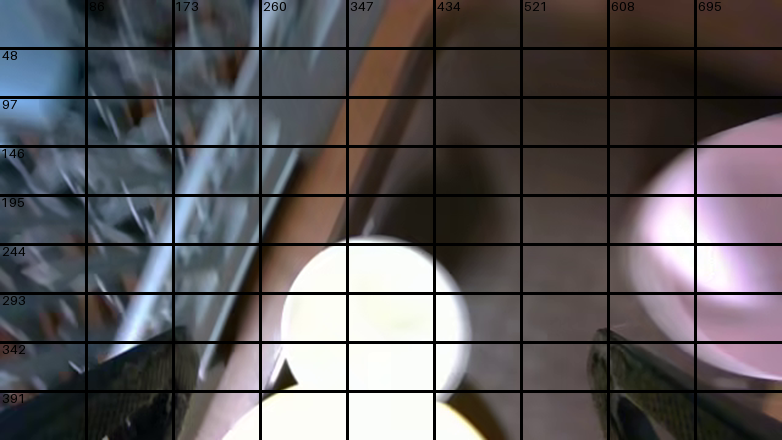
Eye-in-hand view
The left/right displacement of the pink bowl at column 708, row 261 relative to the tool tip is 18.0 cm to the right.
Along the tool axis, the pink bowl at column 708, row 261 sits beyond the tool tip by 12.0 cm.
